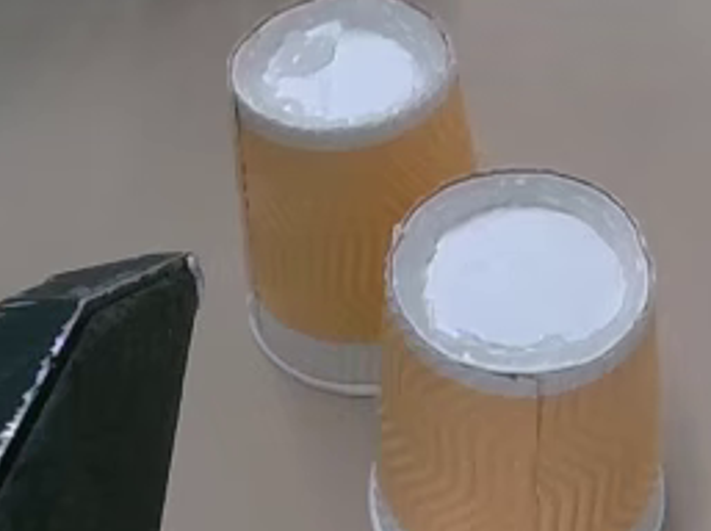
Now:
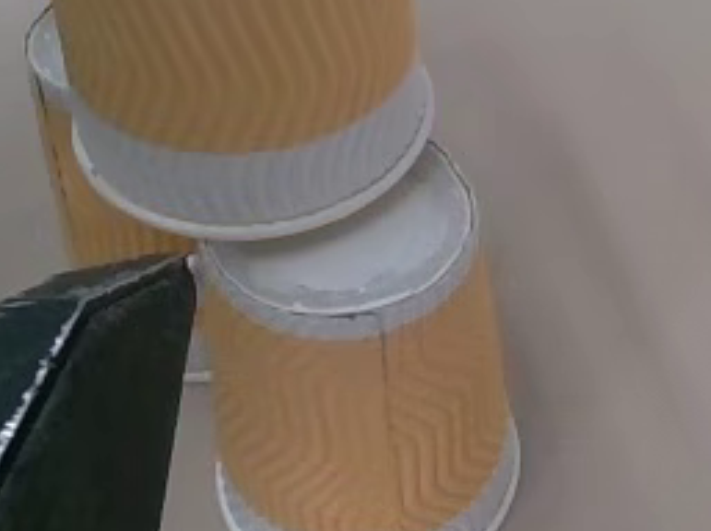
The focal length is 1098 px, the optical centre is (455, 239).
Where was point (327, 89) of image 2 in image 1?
moved
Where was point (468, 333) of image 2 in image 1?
[625, 404]
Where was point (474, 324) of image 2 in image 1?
[632, 397]
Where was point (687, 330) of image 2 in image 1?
out of view
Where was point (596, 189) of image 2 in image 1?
out of view
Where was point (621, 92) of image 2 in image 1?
out of view
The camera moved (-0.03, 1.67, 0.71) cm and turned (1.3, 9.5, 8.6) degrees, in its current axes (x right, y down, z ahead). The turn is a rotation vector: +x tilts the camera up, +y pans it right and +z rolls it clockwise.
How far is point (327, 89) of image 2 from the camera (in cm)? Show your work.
In image 1: it moved, so can't triangulate
Estimated depth ≈ 18.2 cm
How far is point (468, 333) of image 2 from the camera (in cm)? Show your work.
In image 1: (625, 404)
Lens distortion: small
Without the rotation = (625, 404) rotated by (-1.3, -9.5, -8.6) degrees = (467, 414)
Disparity in y = 414 - 333 = 81 px
Pixels from centre = 414 - 239 = 175 px
Depth = (focal length * move down - pixels from centre * move ahead) / disparity = (1098 * 1.67 - 175 * 0.71) / 81 = (1833.66 - 124.25) / 81 = 1709.41 / 81 = 21.1 cm
